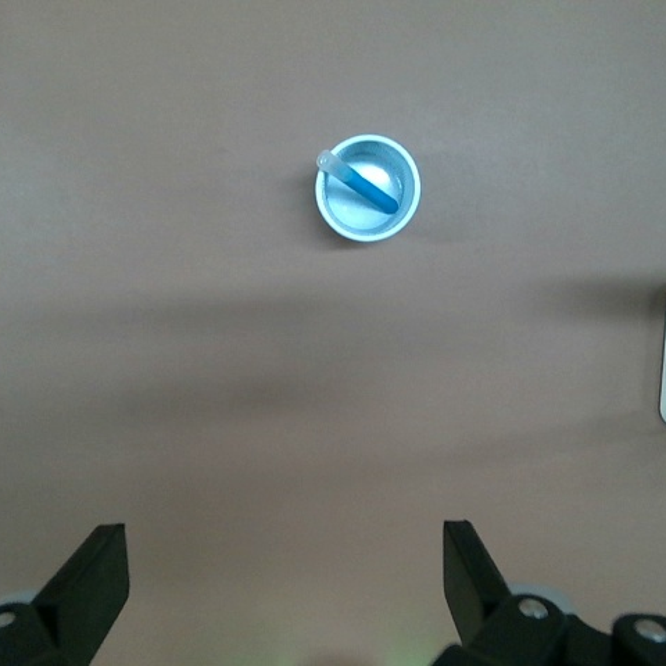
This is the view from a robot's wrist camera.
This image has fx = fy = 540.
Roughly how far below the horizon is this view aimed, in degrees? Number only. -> 78
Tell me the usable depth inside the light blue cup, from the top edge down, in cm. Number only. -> 9
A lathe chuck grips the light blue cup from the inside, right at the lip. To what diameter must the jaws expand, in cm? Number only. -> 8
